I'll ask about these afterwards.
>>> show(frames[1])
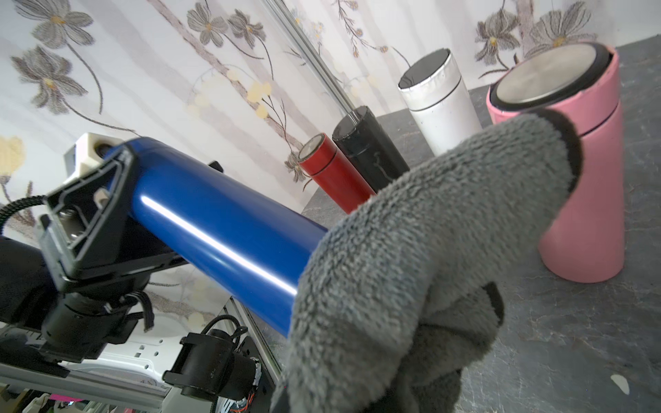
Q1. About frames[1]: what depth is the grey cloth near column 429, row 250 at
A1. approx. 5.8 centimetres

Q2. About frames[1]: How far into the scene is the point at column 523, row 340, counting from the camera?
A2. approx. 24.6 centimetres

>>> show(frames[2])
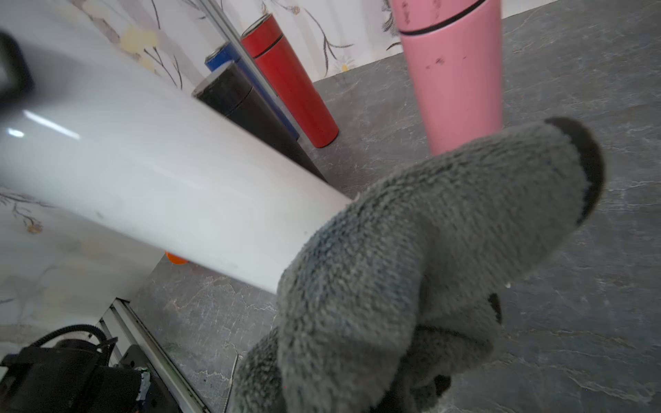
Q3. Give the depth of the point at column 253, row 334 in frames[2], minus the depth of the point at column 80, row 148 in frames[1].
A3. 11.6 centimetres

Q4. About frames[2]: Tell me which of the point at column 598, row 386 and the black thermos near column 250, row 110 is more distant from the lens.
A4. the black thermos near column 250, row 110

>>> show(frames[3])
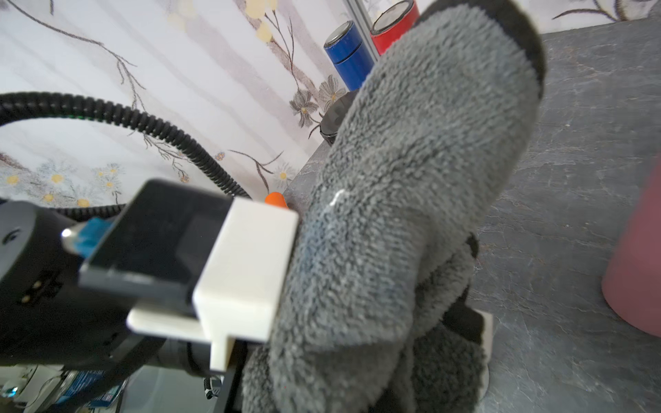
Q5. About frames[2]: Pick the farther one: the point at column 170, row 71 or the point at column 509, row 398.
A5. the point at column 170, row 71

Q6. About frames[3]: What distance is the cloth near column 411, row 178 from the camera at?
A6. approx. 5.5 centimetres

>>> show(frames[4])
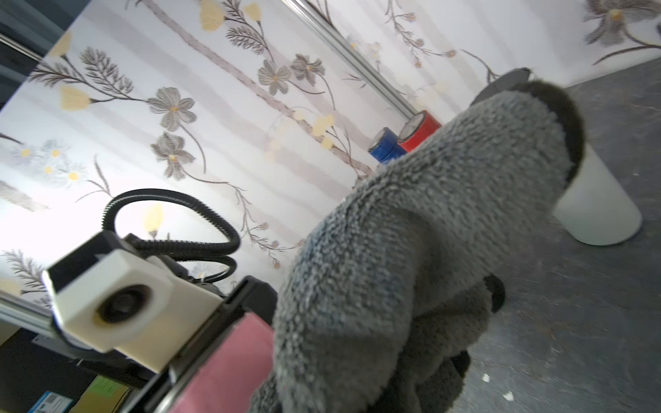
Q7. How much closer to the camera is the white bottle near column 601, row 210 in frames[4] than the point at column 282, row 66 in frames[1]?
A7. 51.6 centimetres

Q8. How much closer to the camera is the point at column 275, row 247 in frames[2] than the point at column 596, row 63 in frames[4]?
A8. 31.5 centimetres

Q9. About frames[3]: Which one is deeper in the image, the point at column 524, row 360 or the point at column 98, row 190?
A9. the point at column 98, row 190

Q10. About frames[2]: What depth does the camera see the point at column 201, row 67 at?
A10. approx. 68.2 centimetres

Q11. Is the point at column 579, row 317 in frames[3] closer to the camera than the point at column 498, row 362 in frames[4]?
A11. yes

